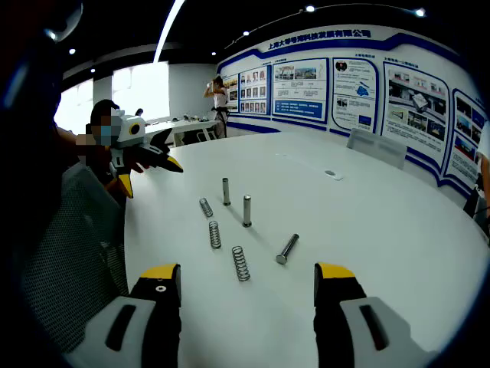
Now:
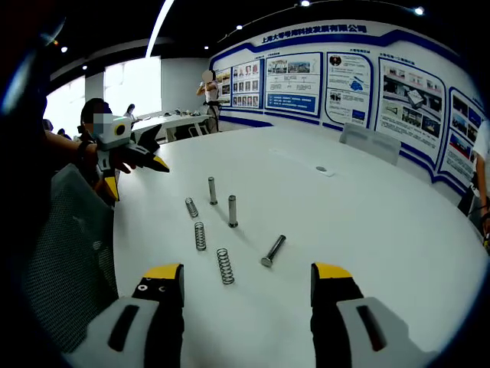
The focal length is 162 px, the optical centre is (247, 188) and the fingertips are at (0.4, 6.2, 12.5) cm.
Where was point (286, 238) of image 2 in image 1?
[299, 237]
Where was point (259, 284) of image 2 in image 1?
[273, 281]
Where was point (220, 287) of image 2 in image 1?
[235, 285]
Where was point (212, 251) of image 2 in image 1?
[227, 249]
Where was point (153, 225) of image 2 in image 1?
[166, 223]
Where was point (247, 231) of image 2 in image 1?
[261, 231]
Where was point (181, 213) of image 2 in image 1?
[194, 213]
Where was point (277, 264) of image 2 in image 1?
[291, 261]
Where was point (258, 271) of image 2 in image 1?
[273, 268]
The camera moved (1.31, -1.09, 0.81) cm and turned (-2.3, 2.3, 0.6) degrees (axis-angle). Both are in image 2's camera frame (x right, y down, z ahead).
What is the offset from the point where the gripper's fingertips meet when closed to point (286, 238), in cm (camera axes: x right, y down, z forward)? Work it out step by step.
Match in image 1: (299, 237)
Lens distortion: small
Without the rotation = (299, 237) rotated by (2.3, -2.3, -0.6) degrees = (292, 229)
Parallax in y = 229 − 238 = -9 px, too small to triangulate
Depth ≈ 25.5 cm
Right of the camera ≈ 6.4 cm
Down from the camera ≈ 8.2 cm
From the fingertips = (right, down, depth) − fingertips = (6.4, 8.2, 25.5) − (0.4, 6.2, 12.5) = (6.0, 2.0, 13.0) cm
Is that point where the fingertips would close? no
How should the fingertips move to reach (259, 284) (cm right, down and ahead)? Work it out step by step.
Match in image 1: (273, 281)
Lens distortion: too large to triangulate
Depth ≈ 18.3 cm
Right of the camera ≈ 1.5 cm
Down from the camera ≈ 12.4 cm
From the fingertips = (right, down, depth) − fingertips = (1.5, 12.4, 18.3) − (0.4, 6.2, 12.5) = (1.1, 6.2, 5.8) cm
Is that point where the fingertips would close? no
